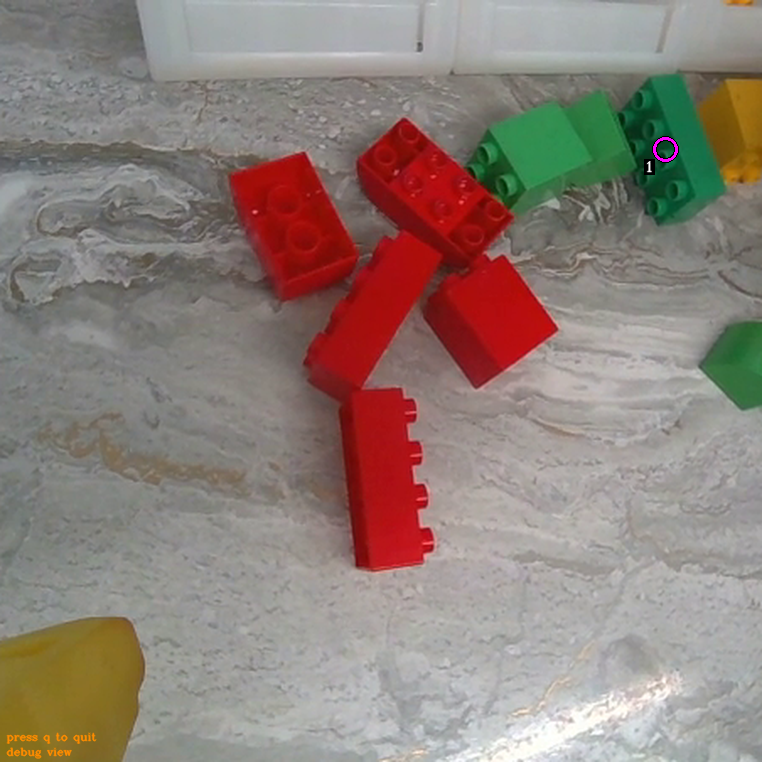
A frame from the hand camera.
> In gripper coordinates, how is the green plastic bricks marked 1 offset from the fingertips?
Right: 93 mm; up: 47 mm; forward: 266 mm.
